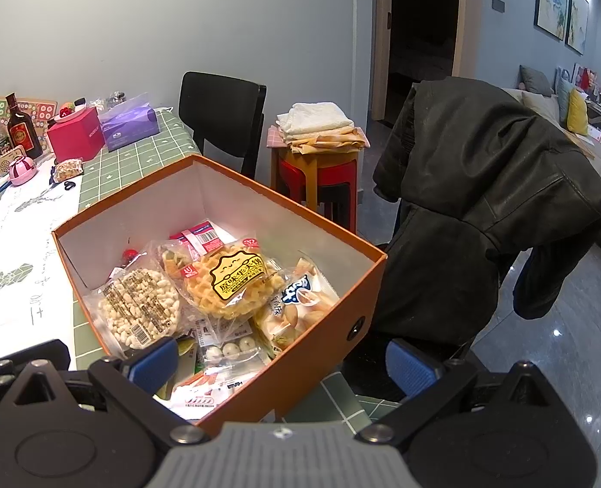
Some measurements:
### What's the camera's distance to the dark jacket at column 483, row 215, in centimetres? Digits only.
50.0

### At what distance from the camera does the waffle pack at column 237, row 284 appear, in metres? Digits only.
0.279

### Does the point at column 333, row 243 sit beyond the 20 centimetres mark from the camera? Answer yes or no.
Yes

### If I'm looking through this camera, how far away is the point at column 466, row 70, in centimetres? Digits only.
177.1

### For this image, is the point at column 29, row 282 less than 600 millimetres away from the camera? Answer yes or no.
Yes

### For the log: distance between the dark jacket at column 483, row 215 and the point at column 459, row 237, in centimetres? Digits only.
6.1

